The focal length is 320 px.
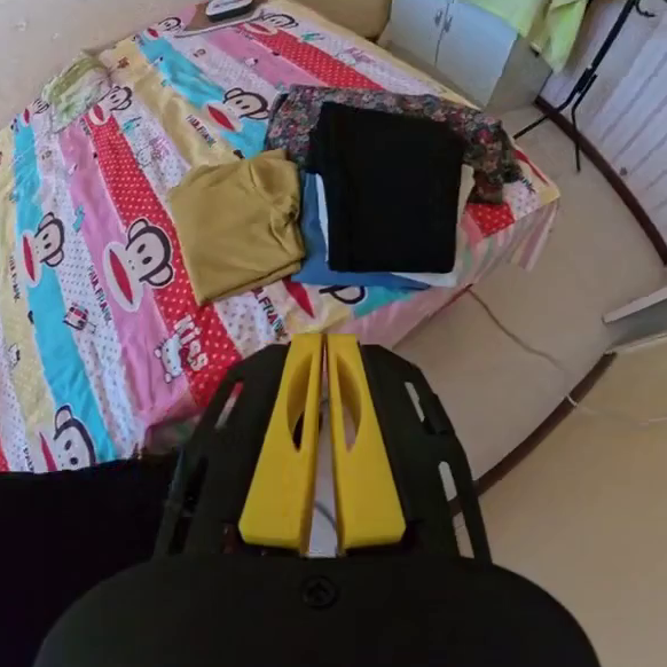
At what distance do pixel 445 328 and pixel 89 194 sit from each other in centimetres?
121.7

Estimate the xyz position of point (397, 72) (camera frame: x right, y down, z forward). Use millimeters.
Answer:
(188, -742, 730)

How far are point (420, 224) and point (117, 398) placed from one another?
0.58 metres

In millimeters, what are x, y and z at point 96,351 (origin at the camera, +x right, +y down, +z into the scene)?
(-436, 29, 490)

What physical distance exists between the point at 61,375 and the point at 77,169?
562 mm

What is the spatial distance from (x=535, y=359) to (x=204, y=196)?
50.71 inches

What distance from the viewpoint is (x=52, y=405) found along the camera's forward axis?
1.479 feet

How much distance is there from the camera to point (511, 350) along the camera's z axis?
46.11 inches

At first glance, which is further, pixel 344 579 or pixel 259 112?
pixel 259 112

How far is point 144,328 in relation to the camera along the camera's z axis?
0.50 metres

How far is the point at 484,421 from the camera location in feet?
3.60

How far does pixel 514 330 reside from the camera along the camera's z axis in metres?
1.19

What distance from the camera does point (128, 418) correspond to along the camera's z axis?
1.478 feet

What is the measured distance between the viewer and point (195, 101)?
0.68 m

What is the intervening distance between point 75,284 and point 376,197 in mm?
615

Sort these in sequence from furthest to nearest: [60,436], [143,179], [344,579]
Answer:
[143,179] → [60,436] → [344,579]

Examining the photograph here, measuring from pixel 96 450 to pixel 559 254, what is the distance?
1.83 metres

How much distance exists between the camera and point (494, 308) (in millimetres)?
1217

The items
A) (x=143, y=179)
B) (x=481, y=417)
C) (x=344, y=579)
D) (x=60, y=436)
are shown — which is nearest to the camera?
(x=344, y=579)

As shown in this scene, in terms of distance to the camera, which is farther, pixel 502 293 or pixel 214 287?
pixel 502 293

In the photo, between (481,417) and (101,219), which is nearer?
(101,219)

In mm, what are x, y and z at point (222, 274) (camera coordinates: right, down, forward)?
(-188, -102, 519)

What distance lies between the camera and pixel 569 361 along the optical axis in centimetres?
115.7
